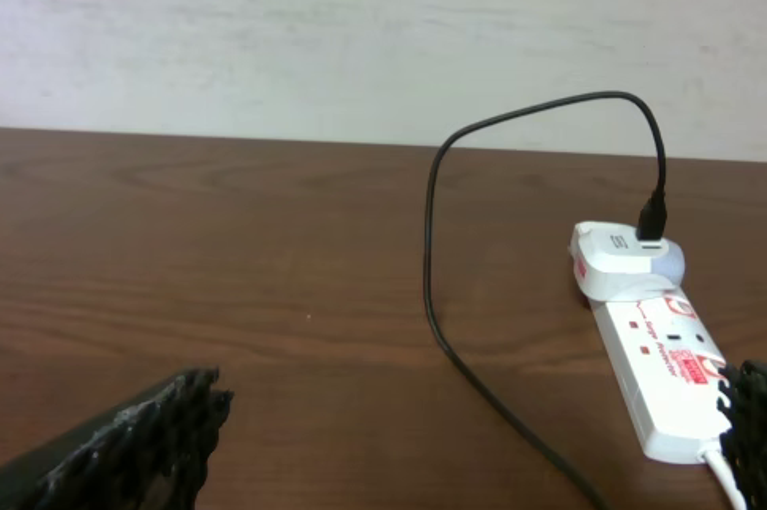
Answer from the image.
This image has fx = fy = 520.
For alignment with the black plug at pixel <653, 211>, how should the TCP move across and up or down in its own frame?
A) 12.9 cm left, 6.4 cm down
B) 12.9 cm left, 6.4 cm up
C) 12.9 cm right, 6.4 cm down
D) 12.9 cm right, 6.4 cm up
C
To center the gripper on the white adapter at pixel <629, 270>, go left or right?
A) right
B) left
A
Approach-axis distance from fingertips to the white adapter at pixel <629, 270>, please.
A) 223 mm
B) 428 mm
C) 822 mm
A
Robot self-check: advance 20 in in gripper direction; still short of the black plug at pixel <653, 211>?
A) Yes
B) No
B
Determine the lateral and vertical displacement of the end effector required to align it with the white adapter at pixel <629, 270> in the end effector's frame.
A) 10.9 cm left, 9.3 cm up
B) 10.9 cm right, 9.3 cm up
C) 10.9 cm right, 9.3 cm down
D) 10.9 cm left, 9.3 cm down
C
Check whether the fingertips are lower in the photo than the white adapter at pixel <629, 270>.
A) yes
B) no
A
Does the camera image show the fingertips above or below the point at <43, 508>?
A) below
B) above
B
